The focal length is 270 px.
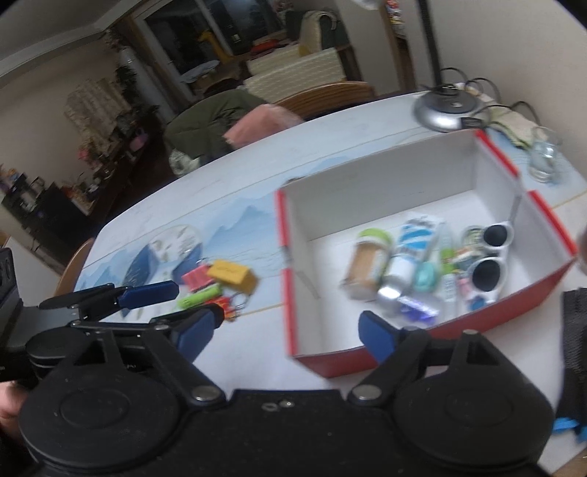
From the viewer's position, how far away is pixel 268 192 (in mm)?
532

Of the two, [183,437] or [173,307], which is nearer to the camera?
[183,437]

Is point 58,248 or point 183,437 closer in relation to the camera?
point 183,437

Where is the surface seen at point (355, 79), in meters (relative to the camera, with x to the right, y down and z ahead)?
(0.523, -1.314, 1.762)

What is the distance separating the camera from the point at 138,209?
760 millimetres

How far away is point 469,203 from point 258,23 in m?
4.991

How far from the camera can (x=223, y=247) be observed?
48.9 centimetres

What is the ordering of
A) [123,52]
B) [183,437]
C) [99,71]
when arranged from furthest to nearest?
[123,52], [99,71], [183,437]

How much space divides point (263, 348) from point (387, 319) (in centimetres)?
16.2

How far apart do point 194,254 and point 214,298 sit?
0.137 m

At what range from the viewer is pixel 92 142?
106.99 inches

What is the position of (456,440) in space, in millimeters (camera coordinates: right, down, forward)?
(33, 37, 36)

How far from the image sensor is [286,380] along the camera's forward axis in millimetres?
306

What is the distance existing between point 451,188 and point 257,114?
0.577 metres

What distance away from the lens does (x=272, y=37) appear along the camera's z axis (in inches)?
133.24

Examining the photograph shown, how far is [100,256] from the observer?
0.711 metres

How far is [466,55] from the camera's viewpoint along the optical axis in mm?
513

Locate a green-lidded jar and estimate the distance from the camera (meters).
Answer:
(367, 264), 0.307 meters
